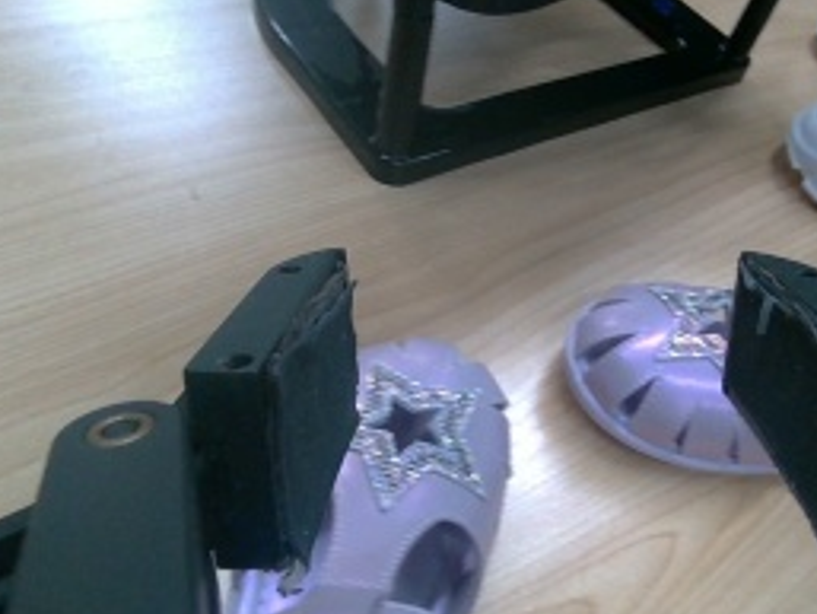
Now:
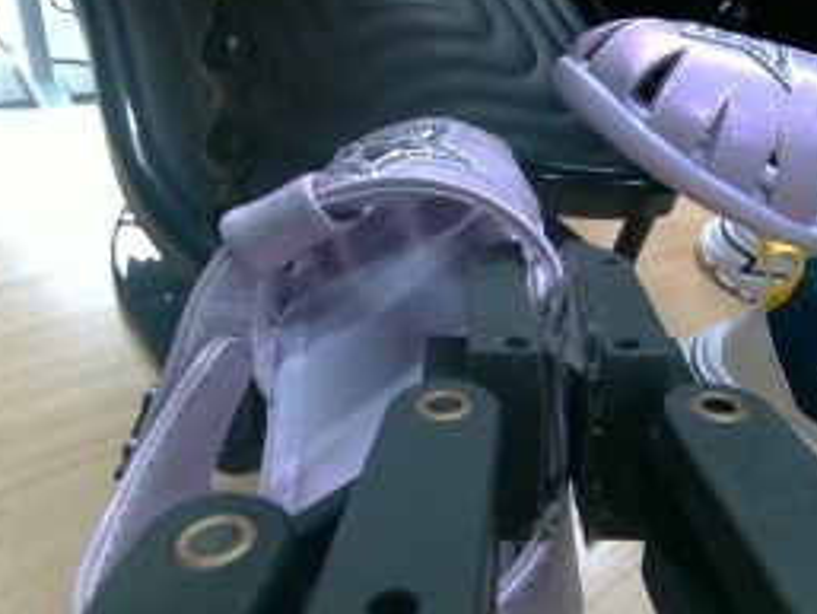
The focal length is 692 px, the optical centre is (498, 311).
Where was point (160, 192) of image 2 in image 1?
out of view
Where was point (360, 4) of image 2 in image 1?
out of view
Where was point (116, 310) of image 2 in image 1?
[255, 34]
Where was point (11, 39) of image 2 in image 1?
out of view
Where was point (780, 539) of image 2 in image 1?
on the gripper
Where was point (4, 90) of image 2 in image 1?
out of view
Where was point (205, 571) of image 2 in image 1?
on the gripper
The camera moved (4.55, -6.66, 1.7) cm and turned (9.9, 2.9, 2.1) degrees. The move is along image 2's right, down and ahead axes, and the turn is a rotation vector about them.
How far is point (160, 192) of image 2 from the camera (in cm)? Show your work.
Same point in image 1: out of view, so can't triangulate
Estimated depth ≈ 22.3 cm
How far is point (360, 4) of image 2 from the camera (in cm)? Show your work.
Same point in image 1: out of view, so can't triangulate
Estimated depth ≈ 31.0 cm
